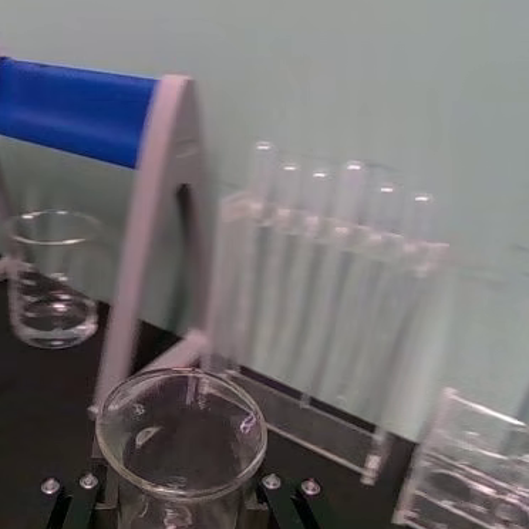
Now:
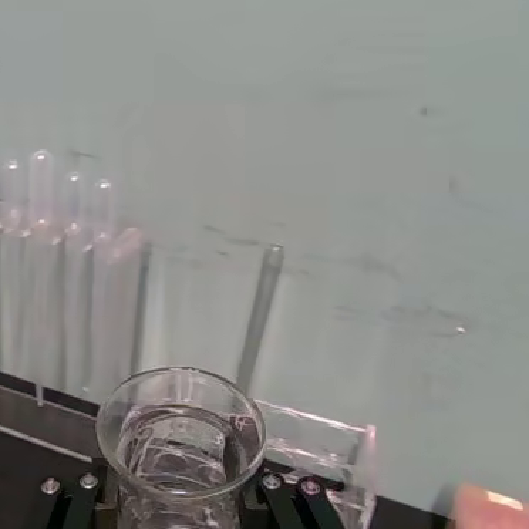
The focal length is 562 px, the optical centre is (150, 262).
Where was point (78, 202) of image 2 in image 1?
[387, 213]
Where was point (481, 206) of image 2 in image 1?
out of view
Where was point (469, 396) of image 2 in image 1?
out of view
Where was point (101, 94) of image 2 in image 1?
[410, 106]
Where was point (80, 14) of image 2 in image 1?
[399, 27]
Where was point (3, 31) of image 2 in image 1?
[310, 45]
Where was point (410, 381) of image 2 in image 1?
out of view
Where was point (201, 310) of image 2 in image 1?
[493, 333]
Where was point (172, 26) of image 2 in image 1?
[509, 37]
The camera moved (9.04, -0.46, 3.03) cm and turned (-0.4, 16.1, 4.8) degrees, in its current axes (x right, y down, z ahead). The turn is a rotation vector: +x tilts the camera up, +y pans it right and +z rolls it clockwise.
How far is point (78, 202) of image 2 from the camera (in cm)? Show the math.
In image 1: (387, 213)
Lens distortion: small
Without the rotation = (387, 213) rotated by (0.4, -16.1, -4.8) degrees = (212, 201)
Parallax in x = 212 - 78 = 134 px
Pixels from centre = 212 - 150 = 62 px
Depth = (focal length * move right - pixels from centre * move ahead) / parallax = (562 * 9.04 - 62 * 3.03) / 134 = (5080.48 - 187.86) / 134 = 4892.62 / 134 = 36.5 cm
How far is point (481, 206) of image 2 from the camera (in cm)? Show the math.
In image 1: out of view, so can't triangulate
Estimated depth: about 32.5 cm
